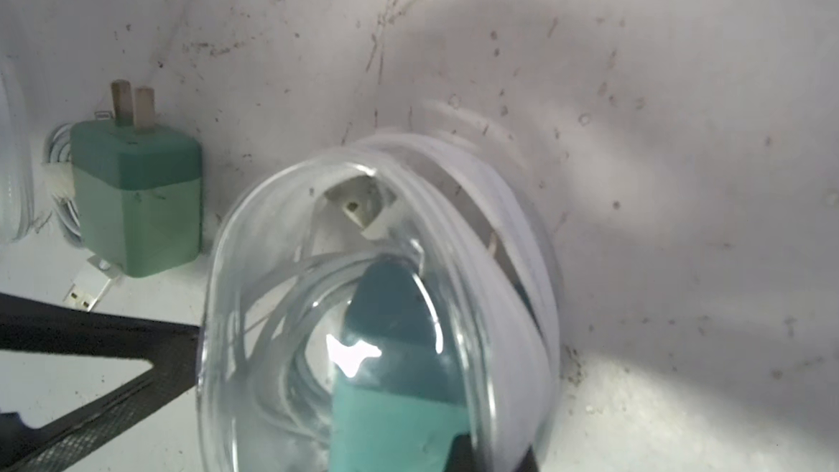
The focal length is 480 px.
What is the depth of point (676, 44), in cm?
9.8
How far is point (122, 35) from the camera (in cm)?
19.7
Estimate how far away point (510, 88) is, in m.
0.117
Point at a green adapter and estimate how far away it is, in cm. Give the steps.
Location: (136, 162)
Endpoints: (74, 183), (202, 172)
Size in the image = sqrt((202 - 74)^2 + (183 - 172)^2) = 128 px
True size: about 4.4 cm
Depth = focal length * true size / size in the image = 480 * 4.4 / 128 = 16.5 cm
